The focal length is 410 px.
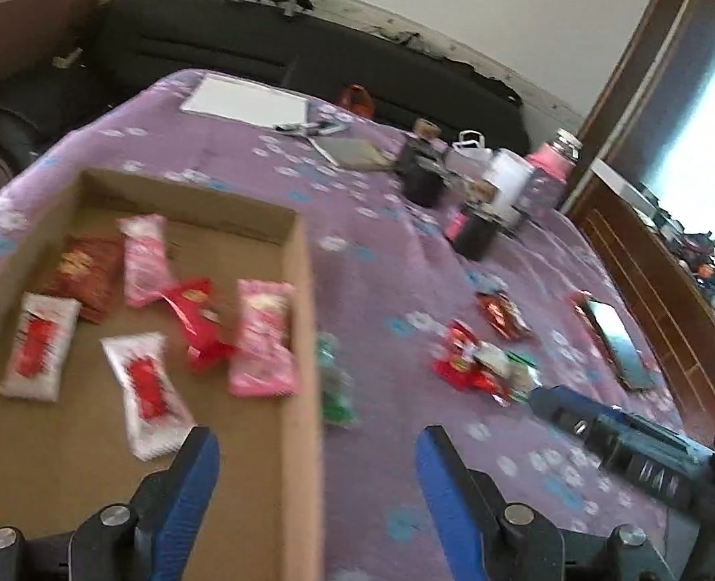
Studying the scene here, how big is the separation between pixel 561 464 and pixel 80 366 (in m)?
0.386

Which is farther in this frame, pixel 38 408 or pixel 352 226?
pixel 352 226

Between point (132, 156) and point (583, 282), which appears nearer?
point (132, 156)

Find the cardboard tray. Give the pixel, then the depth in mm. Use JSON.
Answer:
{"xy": [300, 424], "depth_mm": 222}

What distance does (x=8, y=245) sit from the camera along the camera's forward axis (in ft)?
0.751

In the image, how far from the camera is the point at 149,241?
27.8cm

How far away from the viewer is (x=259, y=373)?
0.806 feet

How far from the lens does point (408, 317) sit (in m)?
0.370

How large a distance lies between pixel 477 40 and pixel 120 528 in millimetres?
1963

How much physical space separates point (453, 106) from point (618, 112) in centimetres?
77.0

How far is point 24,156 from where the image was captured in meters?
0.888

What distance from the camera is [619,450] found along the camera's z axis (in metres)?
0.142

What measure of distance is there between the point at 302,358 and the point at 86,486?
0.492 ft

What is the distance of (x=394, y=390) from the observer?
0.985 feet

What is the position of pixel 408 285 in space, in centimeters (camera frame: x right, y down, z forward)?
(5.0, -0.6, 40.4)

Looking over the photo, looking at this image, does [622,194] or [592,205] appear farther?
[592,205]

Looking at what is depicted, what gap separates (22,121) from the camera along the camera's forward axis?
82.9cm

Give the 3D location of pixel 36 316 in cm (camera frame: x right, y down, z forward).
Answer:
(-19.7, 1.1, 19.7)
